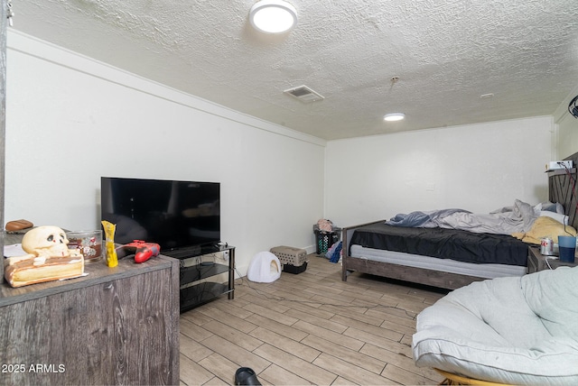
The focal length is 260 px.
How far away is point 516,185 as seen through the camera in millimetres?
3799

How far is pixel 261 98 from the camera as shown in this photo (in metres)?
3.03

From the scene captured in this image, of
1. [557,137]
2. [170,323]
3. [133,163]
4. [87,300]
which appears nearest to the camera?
[87,300]

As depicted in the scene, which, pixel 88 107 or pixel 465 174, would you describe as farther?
pixel 465 174

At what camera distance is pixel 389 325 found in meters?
2.35

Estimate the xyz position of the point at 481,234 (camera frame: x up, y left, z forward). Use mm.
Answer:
(-506, -2374, 3195)

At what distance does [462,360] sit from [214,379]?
146 centimetres

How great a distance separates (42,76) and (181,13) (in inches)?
50.5

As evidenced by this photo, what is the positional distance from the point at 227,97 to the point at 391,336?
9.58 ft

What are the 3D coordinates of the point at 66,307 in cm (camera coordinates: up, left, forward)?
(-33, 65, 75)

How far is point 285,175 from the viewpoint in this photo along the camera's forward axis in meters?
4.46

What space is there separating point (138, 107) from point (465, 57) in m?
2.95

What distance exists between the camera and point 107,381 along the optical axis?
0.83 metres

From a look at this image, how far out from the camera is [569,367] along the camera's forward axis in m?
0.88

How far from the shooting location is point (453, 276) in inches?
111

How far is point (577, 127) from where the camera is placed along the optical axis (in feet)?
8.84

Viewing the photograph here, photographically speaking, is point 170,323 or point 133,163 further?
point 133,163

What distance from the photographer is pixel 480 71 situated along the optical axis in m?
2.31

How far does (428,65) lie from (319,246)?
3.59 metres

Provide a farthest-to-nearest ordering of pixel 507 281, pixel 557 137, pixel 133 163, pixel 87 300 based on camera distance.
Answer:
1. pixel 557 137
2. pixel 133 163
3. pixel 507 281
4. pixel 87 300

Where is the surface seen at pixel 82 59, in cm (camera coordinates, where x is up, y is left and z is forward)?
(111, 172, 216)

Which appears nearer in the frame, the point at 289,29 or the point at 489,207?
the point at 289,29

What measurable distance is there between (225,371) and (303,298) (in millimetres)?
1311
